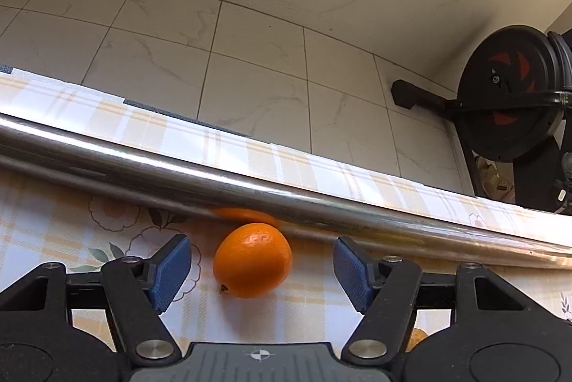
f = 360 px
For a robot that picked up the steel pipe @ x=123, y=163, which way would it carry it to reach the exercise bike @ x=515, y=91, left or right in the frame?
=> right
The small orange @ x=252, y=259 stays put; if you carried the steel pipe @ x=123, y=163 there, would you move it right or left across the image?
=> right
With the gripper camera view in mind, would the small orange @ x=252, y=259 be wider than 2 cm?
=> yes
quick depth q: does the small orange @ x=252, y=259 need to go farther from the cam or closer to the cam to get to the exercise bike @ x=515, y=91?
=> farther
